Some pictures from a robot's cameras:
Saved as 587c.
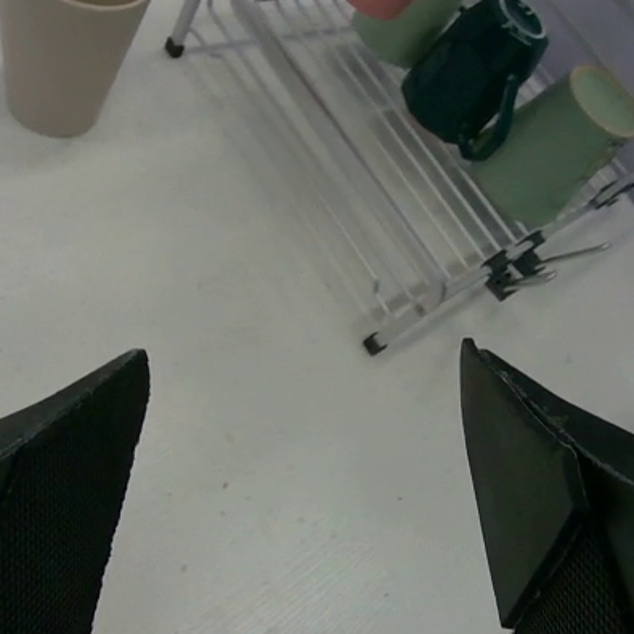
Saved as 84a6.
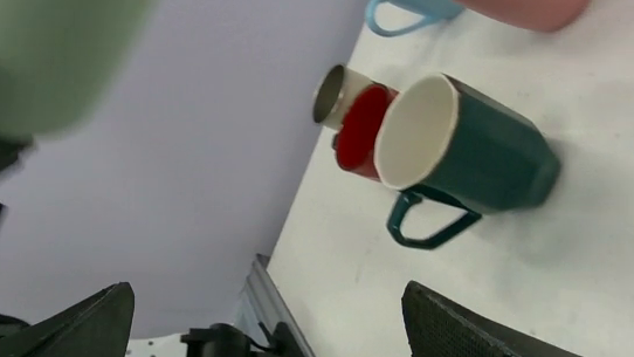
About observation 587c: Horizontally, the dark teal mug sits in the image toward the right.
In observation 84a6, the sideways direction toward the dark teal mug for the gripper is right.
